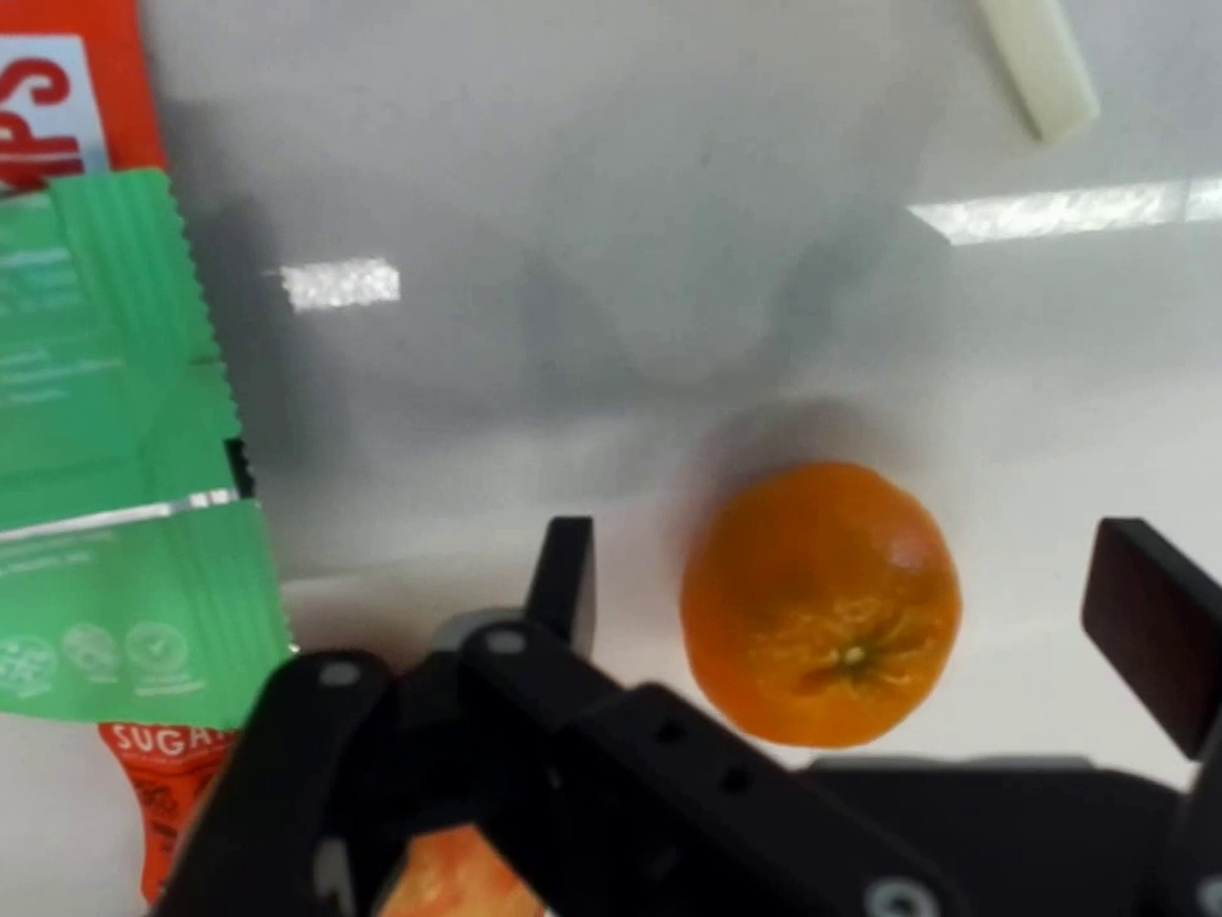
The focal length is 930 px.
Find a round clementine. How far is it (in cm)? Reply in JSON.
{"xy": [822, 596], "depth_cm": 15.9}
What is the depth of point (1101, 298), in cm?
17.9
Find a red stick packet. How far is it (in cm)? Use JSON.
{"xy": [29, 68], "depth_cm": 12.5}
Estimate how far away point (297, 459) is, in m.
0.172
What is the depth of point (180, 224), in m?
0.133
